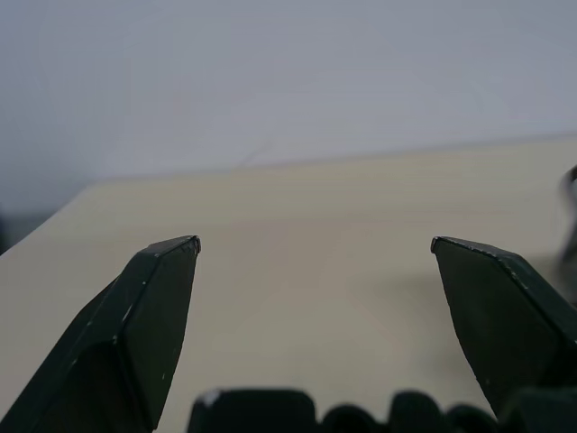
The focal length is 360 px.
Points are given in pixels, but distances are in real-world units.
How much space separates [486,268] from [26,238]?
578mm

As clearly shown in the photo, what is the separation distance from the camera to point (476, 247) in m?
0.08

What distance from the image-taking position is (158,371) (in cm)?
7.1

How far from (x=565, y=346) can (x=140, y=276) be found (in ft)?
0.25

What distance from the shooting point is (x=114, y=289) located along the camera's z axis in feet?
0.22

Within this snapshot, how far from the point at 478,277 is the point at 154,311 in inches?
2.78

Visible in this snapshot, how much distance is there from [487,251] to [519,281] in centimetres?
1.1

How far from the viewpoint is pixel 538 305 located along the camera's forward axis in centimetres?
6.4

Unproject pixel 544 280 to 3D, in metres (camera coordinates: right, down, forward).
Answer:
(0.050, 0.012, 0.069)

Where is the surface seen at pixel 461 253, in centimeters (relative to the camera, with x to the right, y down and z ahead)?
(4.4, 0.8, 8.9)

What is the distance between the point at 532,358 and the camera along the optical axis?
64 mm

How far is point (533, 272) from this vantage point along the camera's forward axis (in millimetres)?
71

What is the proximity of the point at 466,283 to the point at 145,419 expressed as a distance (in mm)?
76

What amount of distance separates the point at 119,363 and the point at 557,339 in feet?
0.24

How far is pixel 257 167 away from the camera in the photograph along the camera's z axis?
0.60 meters

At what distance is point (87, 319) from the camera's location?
62 millimetres

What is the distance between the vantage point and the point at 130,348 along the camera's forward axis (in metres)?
0.06

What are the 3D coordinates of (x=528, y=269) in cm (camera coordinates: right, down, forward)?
(4.9, 1.0, 7.2)
